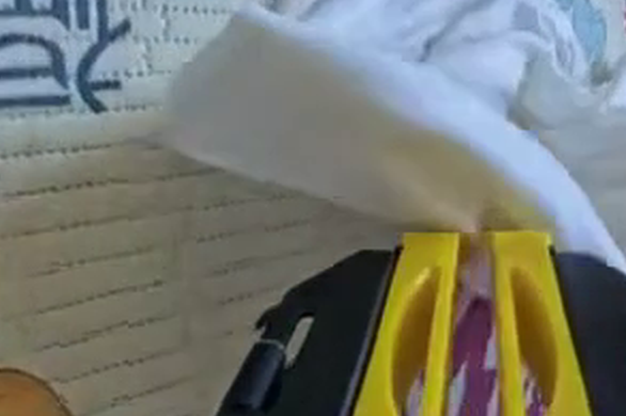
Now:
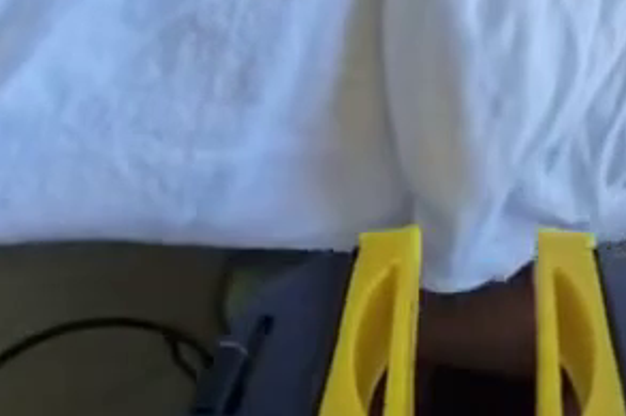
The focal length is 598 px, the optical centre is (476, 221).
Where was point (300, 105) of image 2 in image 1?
out of view
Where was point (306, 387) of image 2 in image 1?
moved
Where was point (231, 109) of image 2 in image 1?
out of view
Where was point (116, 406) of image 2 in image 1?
out of view
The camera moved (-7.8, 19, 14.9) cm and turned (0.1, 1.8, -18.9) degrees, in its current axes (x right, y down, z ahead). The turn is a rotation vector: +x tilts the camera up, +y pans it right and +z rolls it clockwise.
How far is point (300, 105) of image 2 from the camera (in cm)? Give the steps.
Same point in image 1: out of view, so can't triangulate
Estimated depth ≈ 15.0 cm
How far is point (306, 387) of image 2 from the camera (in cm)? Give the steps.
Same point in image 1: it moved, so can't triangulate
Estimated depth ≈ 8.3 cm
